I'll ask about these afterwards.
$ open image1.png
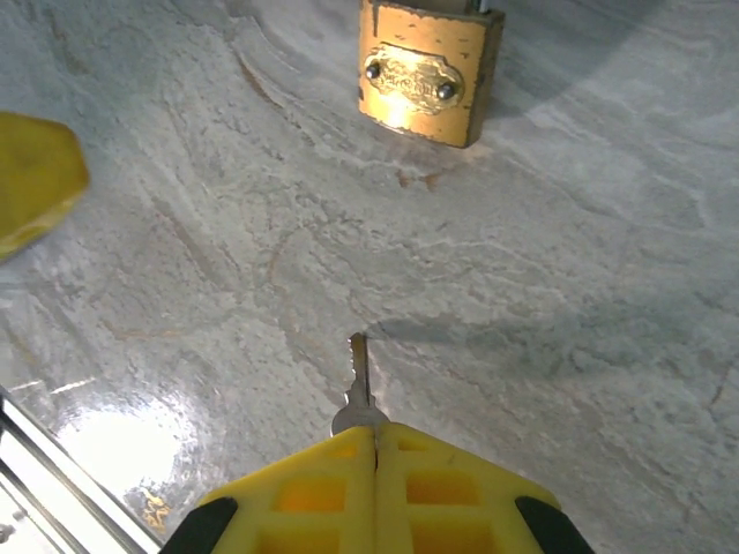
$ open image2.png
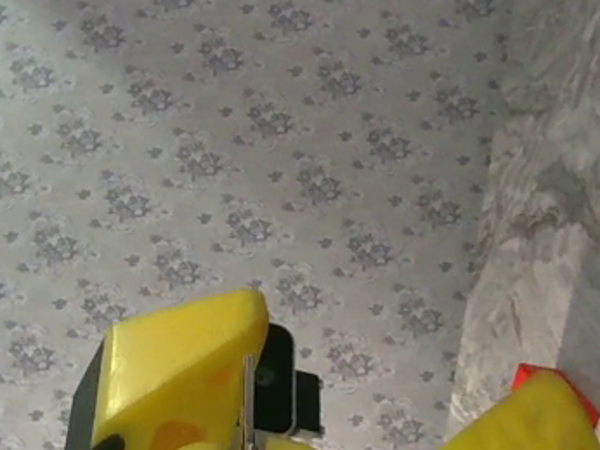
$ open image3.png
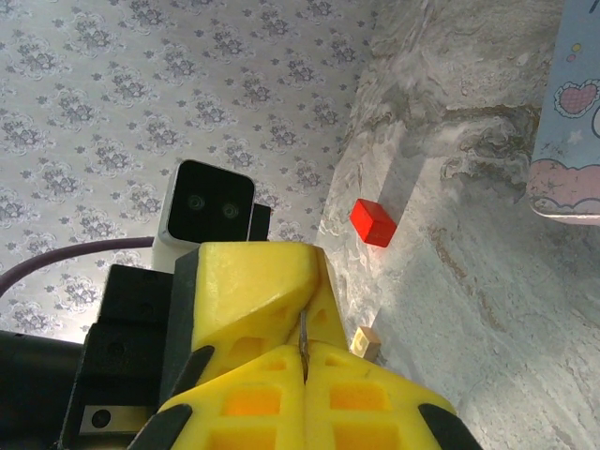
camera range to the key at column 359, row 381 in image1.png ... 12 centimeters
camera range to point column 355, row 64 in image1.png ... 12 centimeters
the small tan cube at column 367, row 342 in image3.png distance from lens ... 37 centimeters
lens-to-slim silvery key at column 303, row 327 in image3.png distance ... 10 centimeters
